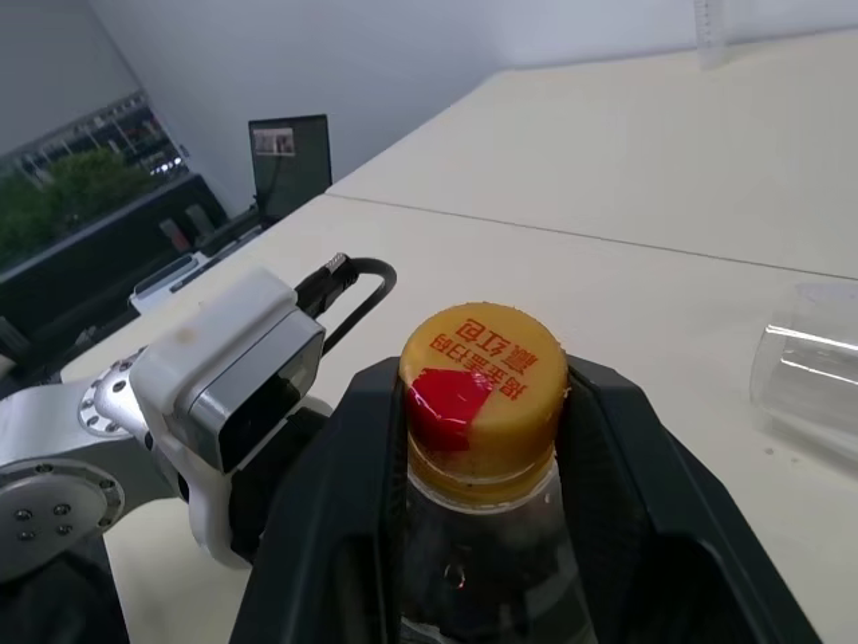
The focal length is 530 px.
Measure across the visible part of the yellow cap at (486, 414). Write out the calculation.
Actual size ≈ 3.5 cm
Edges: (477, 303), (494, 504)
Apparent size = √((494 − 477)² + (504 − 303)²) = 202 px
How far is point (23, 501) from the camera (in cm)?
20.8
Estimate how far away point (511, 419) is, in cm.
7.9
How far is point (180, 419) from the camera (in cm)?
13.1
